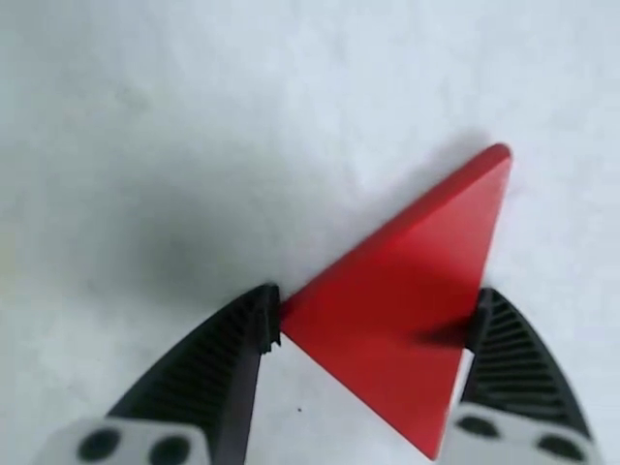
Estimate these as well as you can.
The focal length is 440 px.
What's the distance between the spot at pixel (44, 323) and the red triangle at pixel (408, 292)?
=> 10.7 cm
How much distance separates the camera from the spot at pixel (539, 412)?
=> 8.5 cm
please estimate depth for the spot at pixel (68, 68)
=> 9.7 cm
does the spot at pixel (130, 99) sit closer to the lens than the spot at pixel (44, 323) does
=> yes
